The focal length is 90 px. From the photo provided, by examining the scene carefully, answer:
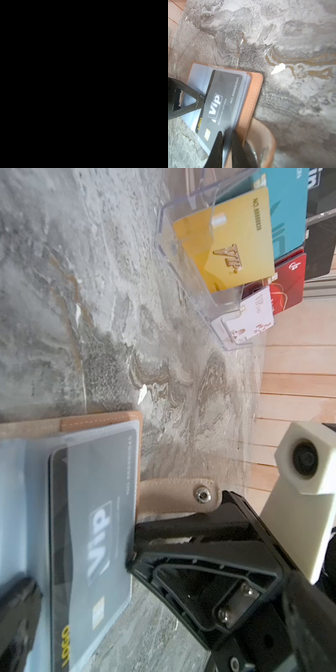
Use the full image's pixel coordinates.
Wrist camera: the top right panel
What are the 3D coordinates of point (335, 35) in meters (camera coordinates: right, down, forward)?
(0.056, -0.032, 0.084)

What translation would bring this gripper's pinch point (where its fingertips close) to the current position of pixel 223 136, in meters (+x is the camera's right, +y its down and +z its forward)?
(-0.003, 0.002, 0.003)

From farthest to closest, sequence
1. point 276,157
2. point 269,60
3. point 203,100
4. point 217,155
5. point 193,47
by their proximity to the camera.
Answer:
1. point 193,47
2. point 203,100
3. point 269,60
4. point 276,157
5. point 217,155

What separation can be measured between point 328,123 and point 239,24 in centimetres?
13.8

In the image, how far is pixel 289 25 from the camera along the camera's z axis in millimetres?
101

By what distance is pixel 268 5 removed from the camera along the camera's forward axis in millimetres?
119

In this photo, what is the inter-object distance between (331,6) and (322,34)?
0.068 ft

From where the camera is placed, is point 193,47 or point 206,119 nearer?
point 206,119

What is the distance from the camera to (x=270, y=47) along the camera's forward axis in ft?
0.35

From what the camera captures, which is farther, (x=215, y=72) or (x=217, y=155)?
(x=215, y=72)

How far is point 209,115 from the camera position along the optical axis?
111mm

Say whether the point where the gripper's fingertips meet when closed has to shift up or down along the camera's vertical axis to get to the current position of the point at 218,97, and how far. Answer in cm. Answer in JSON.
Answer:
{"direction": "up", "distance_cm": 3.4}

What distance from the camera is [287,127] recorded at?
8.3cm

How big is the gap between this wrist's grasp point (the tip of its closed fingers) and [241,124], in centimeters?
2.0

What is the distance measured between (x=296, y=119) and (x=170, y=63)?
394mm

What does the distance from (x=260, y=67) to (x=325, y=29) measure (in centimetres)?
5.3

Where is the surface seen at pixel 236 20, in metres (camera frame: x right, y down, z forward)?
(-0.025, -0.092, 0.143)

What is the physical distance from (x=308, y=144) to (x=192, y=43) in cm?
26.9

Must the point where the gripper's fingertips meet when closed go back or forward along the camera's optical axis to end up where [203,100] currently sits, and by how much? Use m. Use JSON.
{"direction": "forward", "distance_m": 0.031}

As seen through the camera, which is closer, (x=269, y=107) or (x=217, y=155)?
(x=217, y=155)

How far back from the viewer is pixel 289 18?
0.339 feet

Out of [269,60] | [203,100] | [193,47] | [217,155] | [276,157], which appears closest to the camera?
[217,155]

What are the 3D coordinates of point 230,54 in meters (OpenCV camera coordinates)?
(-0.032, -0.041, 0.133)

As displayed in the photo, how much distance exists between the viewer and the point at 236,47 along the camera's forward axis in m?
0.13

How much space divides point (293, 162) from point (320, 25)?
0.10 metres

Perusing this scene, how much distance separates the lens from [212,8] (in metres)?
0.20

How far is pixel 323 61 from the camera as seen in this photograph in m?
0.08
